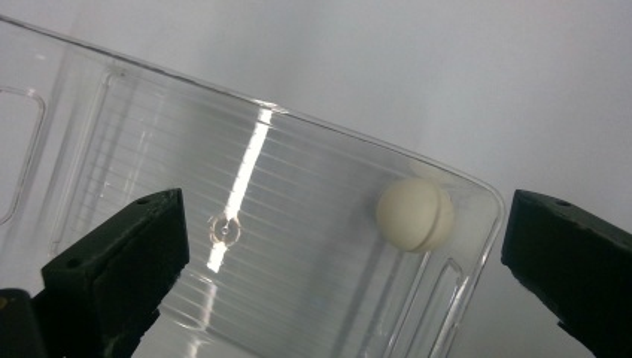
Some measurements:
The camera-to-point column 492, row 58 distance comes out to 19.5 cm.
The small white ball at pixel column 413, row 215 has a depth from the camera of 16.3 cm.
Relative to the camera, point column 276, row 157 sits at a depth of 21.9 cm.
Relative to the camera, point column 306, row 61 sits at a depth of 21.5 cm.
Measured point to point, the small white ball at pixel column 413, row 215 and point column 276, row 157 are 10.0 cm apart.
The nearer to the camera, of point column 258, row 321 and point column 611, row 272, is point column 611, row 272.
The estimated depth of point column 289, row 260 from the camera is 21.9 cm.
